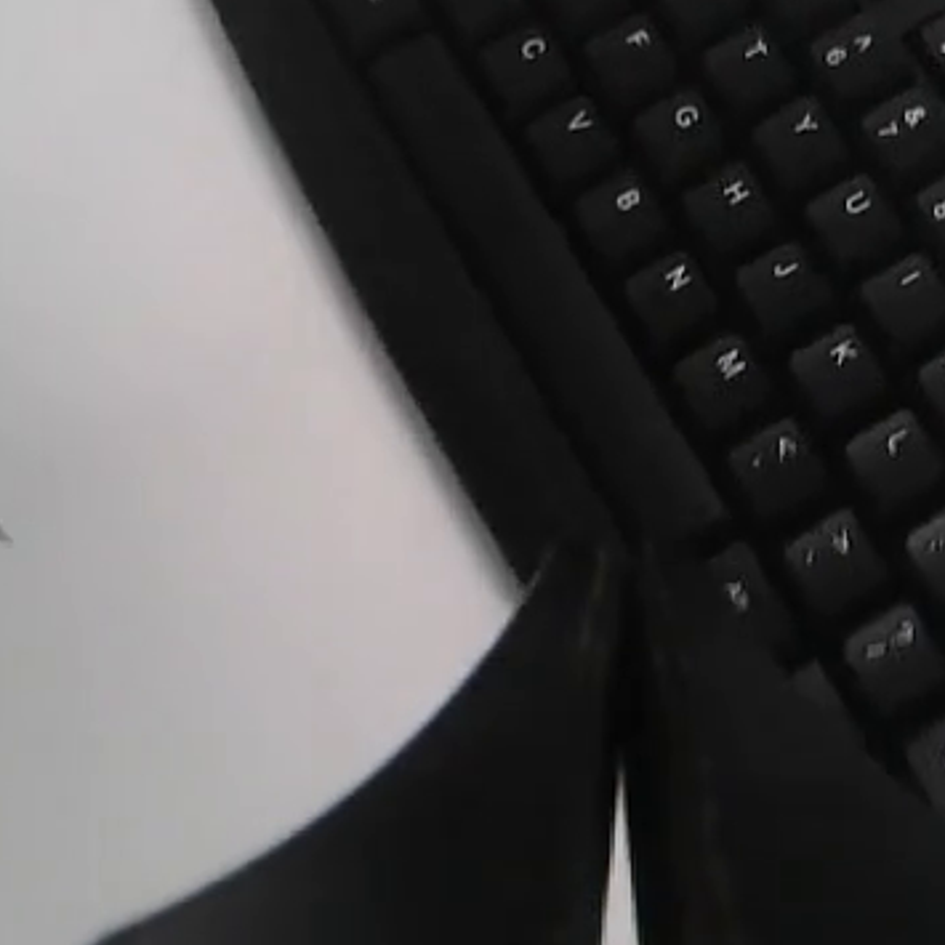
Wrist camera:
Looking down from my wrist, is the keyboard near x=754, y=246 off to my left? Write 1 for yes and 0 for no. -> 0
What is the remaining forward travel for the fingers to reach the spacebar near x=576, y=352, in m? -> 0.127
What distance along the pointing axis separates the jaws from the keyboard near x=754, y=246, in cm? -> 13.9
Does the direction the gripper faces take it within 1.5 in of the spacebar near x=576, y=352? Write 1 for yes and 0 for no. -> 1
